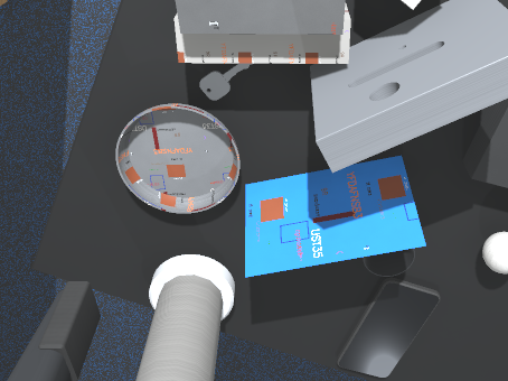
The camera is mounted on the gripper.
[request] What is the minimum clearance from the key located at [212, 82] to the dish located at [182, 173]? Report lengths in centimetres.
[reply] 1.1 cm
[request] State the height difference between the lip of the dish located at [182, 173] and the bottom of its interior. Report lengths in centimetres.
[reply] 1.7 cm
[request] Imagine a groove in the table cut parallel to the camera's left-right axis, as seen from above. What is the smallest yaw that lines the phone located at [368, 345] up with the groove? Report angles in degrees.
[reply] 71 degrees
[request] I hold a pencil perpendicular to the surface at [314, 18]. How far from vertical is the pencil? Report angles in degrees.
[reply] 17 degrees
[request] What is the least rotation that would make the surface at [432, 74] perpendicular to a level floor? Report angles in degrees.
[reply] 0 degrees
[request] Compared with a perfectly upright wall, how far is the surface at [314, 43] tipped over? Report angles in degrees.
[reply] 90 degrees
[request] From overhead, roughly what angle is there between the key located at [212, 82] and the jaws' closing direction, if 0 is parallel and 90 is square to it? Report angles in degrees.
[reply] 34 degrees
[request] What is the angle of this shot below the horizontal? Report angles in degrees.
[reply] 58 degrees
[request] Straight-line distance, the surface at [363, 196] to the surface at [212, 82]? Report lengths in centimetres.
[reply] 17.0 cm
